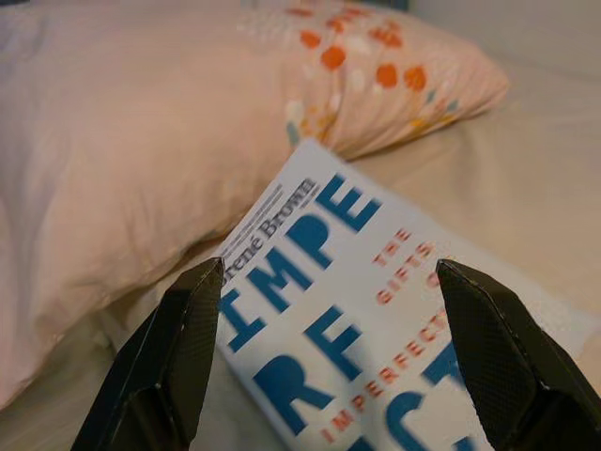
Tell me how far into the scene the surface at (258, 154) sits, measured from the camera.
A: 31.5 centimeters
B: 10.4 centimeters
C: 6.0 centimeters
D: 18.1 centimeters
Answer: A: 31.5 centimeters
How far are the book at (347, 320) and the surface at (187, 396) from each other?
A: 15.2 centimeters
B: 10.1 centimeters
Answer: A: 15.2 centimeters
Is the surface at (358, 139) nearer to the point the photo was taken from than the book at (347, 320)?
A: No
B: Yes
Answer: A: No
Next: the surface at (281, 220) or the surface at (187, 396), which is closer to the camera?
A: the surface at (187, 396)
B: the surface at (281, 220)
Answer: A: the surface at (187, 396)
